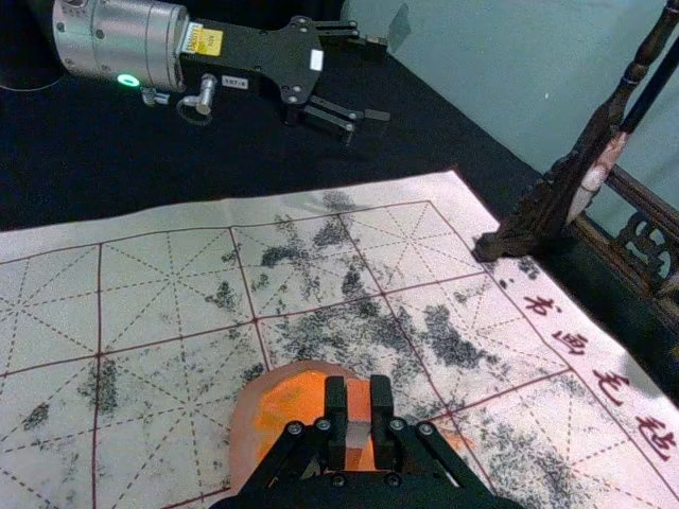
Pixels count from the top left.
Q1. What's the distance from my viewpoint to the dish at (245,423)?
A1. 22.6 centimetres

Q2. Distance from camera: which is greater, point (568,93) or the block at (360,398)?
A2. point (568,93)

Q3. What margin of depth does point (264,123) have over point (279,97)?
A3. 20.7 centimetres

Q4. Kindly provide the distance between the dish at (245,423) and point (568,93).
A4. 43.6 centimetres

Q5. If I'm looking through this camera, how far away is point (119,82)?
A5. 28.7 centimetres

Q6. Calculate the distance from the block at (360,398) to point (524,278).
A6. 24.1 centimetres

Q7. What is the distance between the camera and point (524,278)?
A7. 34.7 centimetres

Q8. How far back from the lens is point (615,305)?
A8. 33.3 centimetres

